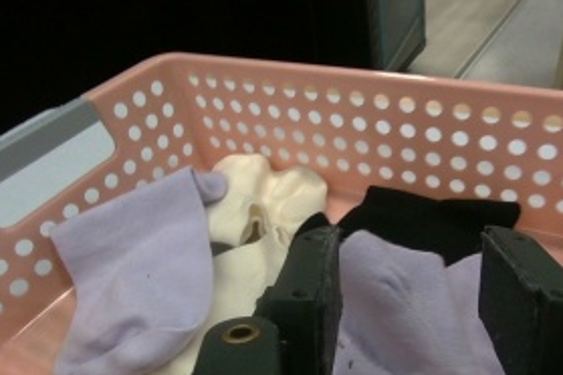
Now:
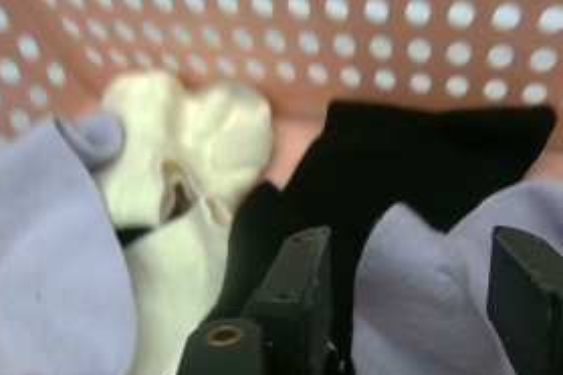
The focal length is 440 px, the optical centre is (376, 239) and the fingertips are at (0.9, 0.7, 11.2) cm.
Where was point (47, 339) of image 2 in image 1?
[150, 300]
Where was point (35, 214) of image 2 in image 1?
[160, 224]
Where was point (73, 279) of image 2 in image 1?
[175, 267]
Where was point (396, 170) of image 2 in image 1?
[408, 233]
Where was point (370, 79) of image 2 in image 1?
[398, 175]
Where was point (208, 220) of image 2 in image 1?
[276, 242]
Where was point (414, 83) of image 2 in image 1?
[428, 181]
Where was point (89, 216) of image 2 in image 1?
[196, 230]
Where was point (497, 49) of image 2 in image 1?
[483, 163]
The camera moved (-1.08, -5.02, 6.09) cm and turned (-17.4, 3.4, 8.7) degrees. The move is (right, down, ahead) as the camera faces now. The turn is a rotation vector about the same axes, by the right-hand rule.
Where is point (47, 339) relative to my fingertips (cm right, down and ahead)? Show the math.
Match in image 1: (150, 300)
Lens distortion: small
Corrected for the turn = (150, 300) rotated by (17.4, -3.4, -8.7) degrees = (120, 202)
Disparity in y = 202 − 339 = -137 px
Pixels from centre = 202 − 239 = -37 px
Depth = (focal length × move down − pixels from centre × move ahead) ÷ disparity = (440 × (-5.02) − (-37) × 6.09) ÷ (-137) = (-2208.8 − (-225.33)) ÷ (-137) = -1983.47 ÷ (-137) = 14.5 cm
Right of the camera ≈ -11.0 cm
Down from the camera ≈ 3.3 cm
From the fingertips = (right, down, depth) − fingertips = (-11.0, 3.3, 14.5) − (0.9, 0.7, 11.2) = (-11.9, 2.6, 3.3) cm
Between the fingers? no
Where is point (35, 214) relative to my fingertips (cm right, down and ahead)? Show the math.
Match in image 1: (160, 224)
Lens distortion: small
Corrected for the turn = (160, 224) rotated by (17.4, -3.4, -8.7) degrees = (105, 121)
Disparity in y = 121 − 214 = -93 px
Pixels from centre = 121 − 239 = -118 px
Depth = (focal length × move down − pixels from centre × move ahead) ÷ disparity = (440 × (-5.02) − (-118) × 6.09) ÷ (-93) = (-2208.8 − (-718.62)) ÷ (-93) = -1490.18 ÷ (-93) = 16.0 cm
Right of the camera = (x − centre x) × depth ÷ focal length = (35 − 376) × 16.0 ÷ 440 = -12.4 cm
Down from the camera = (y − centre y) × depth ÷ focal length = (214 − 239) × 16.0 ÷ 440 = -0.9 cm
From the fingertips = (right, down, depth) − fingertips = (-12.4, -0.9, 16.0) − (0.9, 0.7, 11.2) = (-13.3, -1.6, 4.8) cm
Between the fingers? no
